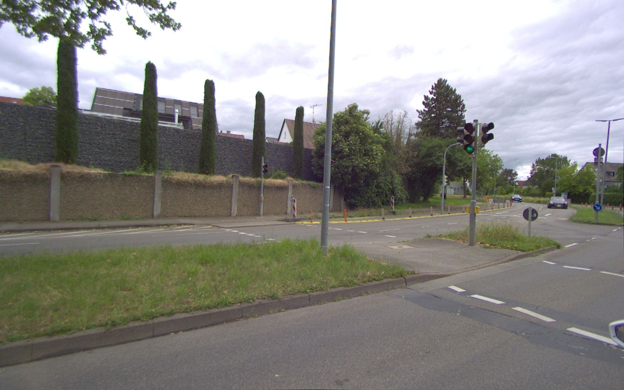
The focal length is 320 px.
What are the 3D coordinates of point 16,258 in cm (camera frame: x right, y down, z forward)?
(-518, 102, 557)

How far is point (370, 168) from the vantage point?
23.5 metres

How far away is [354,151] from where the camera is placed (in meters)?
23.2

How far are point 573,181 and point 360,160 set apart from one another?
272 ft

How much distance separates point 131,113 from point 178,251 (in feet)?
126

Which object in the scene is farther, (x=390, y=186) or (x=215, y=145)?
(x=390, y=186)

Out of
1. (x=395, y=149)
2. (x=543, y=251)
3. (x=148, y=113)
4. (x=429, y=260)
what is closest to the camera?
(x=429, y=260)

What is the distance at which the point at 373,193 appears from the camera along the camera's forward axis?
27.7m

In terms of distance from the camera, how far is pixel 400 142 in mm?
31214

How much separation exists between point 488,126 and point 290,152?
57.6 ft

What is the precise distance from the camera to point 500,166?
67500mm

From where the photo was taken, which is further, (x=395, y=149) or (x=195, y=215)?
(x=395, y=149)

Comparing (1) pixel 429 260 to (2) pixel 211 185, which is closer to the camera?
(1) pixel 429 260

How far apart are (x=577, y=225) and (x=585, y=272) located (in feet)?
40.9

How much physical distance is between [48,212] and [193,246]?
10925 millimetres

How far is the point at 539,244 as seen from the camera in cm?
956

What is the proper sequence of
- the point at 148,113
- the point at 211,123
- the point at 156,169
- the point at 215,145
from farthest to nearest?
the point at 215,145, the point at 211,123, the point at 148,113, the point at 156,169

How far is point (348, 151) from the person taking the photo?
23.2 meters

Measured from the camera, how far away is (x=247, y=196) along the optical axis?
63.2 feet

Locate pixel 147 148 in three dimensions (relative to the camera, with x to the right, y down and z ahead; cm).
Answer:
(-903, -254, 1729)

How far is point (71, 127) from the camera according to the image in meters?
15.3

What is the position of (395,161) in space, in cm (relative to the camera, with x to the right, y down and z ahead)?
(842, -359, 3341)

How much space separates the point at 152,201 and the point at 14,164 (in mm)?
5299
